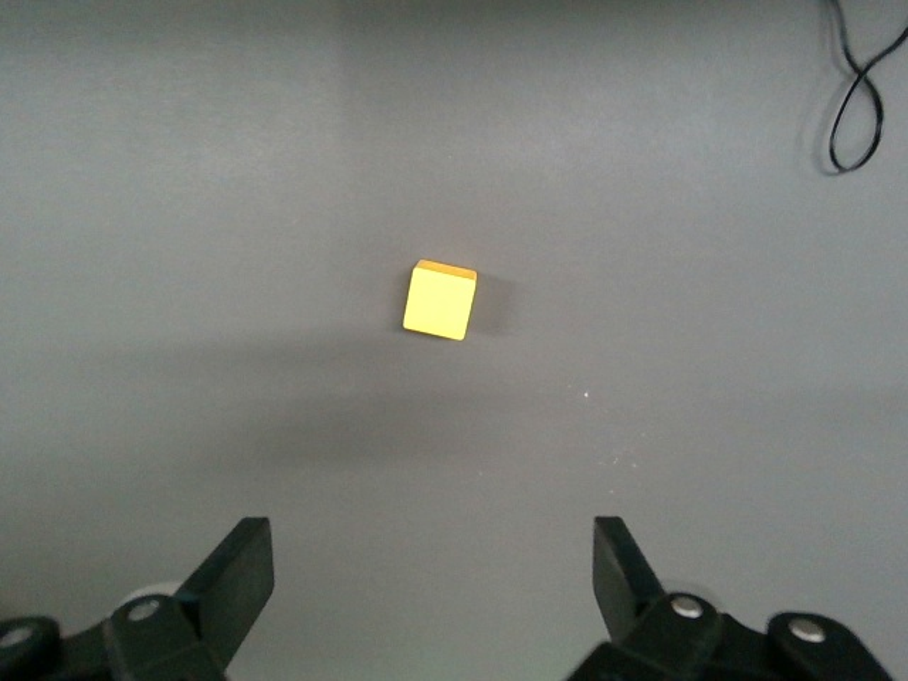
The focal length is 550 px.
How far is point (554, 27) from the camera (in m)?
0.42
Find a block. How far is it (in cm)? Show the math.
Position in the image: (440, 300)
Edge pixels: (406, 293), (473, 306)
Size in the image = √((473 − 406)² + (306 − 293)²) = 68 px
Actual size ≈ 5.3 cm
Depth = focal length × actual size ÷ size in the image = 550 × 5.3 ÷ 68 = 42.9 cm
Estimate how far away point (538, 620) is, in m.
0.57
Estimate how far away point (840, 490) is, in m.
0.52
